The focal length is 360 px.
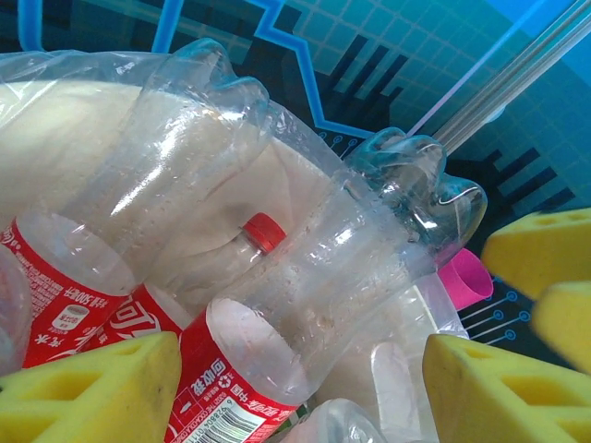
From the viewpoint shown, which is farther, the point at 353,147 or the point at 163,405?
the point at 353,147

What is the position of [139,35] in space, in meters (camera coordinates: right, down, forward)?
(-0.163, -0.195, 0.373)

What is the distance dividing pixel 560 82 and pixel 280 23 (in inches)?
18.37

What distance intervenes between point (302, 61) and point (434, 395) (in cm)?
45.9

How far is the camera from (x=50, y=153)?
0.157 m

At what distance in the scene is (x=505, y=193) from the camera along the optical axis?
2.074 ft

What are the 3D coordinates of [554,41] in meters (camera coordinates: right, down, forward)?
(0.403, -0.280, 0.554)

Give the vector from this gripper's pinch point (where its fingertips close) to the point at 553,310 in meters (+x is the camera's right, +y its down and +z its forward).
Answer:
(0.072, -0.009, 0.008)

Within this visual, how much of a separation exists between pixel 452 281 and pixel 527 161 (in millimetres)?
268

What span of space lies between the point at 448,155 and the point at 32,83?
27.87 inches

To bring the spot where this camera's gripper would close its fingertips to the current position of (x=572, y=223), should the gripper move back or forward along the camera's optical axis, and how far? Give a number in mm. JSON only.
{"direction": "forward", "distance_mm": 55}

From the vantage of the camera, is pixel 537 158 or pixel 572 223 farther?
pixel 537 158

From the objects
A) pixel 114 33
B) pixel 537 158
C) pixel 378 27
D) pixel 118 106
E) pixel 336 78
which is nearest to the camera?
pixel 118 106

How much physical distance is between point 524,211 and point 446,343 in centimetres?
63.7

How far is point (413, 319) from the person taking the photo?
20.1 centimetres

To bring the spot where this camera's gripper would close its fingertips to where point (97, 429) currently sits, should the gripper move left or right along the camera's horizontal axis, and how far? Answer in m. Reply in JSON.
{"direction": "left", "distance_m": 0.034}

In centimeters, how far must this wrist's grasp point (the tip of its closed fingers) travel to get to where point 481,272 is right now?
53.3

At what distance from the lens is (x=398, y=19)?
18.21 inches

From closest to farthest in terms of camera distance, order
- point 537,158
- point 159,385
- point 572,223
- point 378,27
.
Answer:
point 159,385 → point 572,223 → point 378,27 → point 537,158

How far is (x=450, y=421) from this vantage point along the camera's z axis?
0.256 feet

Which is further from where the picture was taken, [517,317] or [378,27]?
[517,317]

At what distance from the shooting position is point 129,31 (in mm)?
367

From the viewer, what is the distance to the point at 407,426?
174 mm

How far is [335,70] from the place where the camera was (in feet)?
1.641

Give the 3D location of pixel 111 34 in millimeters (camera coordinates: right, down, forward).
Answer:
(-188, -190, 363)

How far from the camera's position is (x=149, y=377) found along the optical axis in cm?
7.7

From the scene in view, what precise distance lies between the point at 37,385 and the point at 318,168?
183 millimetres
